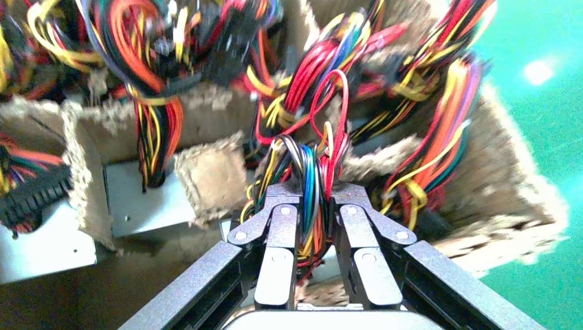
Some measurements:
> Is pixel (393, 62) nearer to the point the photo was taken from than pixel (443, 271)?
no
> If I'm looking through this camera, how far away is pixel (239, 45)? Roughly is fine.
approximately 195 mm
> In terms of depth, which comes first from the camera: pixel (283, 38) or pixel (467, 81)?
pixel (467, 81)
